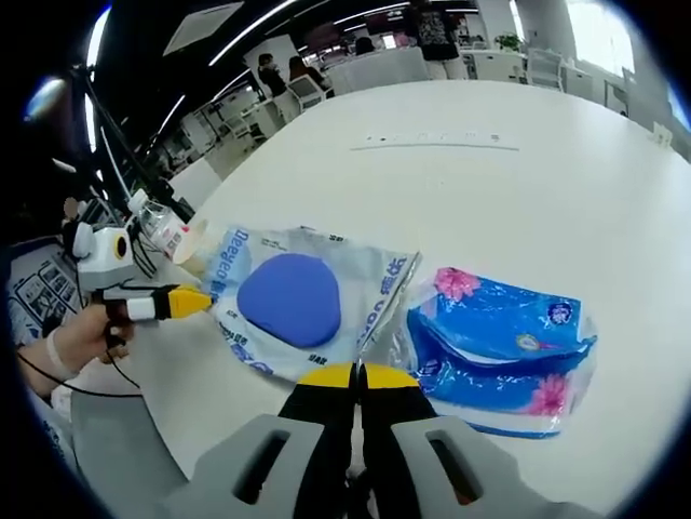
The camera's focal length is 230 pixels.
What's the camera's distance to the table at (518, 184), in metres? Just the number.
0.208
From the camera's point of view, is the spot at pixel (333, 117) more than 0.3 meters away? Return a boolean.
True
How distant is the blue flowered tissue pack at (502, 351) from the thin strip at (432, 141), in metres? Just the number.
0.328
